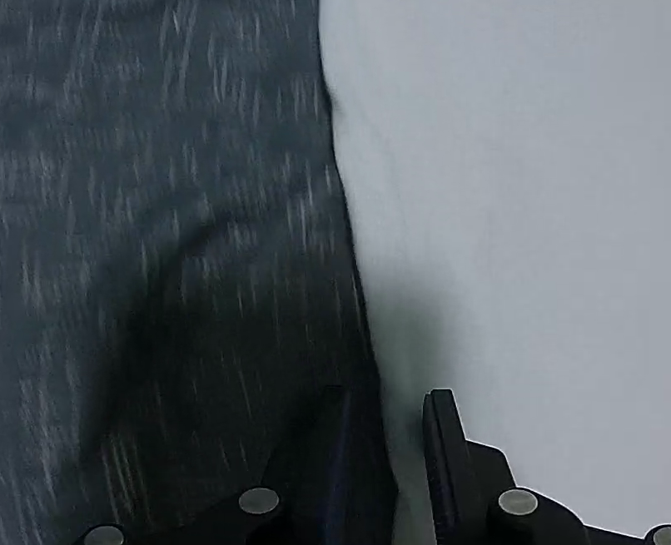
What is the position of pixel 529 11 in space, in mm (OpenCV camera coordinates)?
(82, -114, 191)

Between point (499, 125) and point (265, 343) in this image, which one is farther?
point (499, 125)

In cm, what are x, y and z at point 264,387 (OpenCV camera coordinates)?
(-2.0, 3.2, 14.0)

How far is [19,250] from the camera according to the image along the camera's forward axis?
0.13m

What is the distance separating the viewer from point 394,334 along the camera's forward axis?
15.2 centimetres

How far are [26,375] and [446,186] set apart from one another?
143 millimetres

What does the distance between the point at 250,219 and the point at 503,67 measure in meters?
0.12

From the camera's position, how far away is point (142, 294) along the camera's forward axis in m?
0.14

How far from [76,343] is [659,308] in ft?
0.70

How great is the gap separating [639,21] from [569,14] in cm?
5.7

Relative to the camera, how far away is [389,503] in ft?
0.46

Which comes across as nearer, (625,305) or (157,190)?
(157,190)

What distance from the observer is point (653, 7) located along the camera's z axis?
0.22m

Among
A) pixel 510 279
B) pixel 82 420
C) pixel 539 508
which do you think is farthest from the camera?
pixel 510 279

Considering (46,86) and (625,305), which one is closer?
(46,86)

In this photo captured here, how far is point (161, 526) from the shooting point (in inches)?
4.96

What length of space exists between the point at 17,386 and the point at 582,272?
0.629 ft

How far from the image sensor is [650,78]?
207 millimetres

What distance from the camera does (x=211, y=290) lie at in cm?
14.3

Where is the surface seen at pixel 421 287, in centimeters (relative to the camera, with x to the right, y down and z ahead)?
(2.6, 0.5, 15.6)

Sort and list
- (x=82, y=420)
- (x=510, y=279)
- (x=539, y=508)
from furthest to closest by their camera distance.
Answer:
1. (x=510, y=279)
2. (x=82, y=420)
3. (x=539, y=508)

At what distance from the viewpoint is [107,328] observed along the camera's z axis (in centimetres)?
13.3

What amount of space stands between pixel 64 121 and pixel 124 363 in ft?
0.25
